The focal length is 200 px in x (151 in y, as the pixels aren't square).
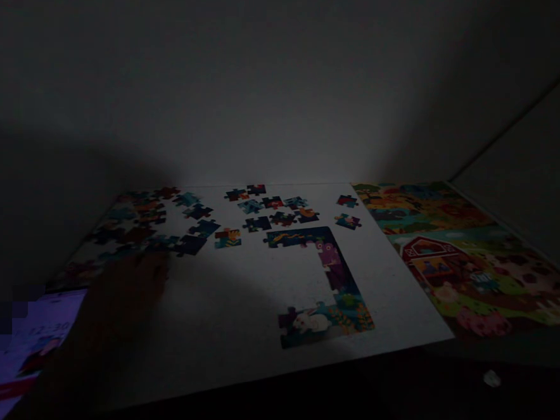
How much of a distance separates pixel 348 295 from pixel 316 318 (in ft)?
0.216

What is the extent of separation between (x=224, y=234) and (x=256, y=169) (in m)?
0.247

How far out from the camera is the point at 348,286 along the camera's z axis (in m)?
0.319

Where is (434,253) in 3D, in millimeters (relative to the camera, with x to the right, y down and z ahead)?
(310, 117, 366)

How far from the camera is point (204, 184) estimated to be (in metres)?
0.538

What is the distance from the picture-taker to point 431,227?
42.5 centimetres

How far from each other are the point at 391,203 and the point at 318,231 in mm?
235

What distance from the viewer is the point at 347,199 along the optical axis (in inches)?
19.29

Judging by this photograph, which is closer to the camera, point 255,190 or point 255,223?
point 255,223

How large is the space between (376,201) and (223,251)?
38.9 centimetres

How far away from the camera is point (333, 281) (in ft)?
1.072

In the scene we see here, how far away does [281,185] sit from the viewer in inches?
20.93

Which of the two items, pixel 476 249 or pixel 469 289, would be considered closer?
pixel 469 289

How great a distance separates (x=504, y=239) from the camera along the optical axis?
39.9 cm

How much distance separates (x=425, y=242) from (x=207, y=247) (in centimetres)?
43.7

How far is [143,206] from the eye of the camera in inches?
18.50

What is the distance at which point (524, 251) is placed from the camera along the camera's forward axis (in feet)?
1.228

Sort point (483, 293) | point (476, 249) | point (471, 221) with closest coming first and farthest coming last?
point (483, 293) → point (476, 249) → point (471, 221)

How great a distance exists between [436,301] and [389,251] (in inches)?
4.73

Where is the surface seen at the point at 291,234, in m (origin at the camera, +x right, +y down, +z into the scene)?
(0.026, 0.066, 0.403)

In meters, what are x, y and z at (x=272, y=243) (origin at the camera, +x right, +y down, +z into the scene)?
(-0.013, 0.085, 0.388)

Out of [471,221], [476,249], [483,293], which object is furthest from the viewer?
[471,221]

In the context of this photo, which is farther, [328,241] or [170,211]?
[170,211]
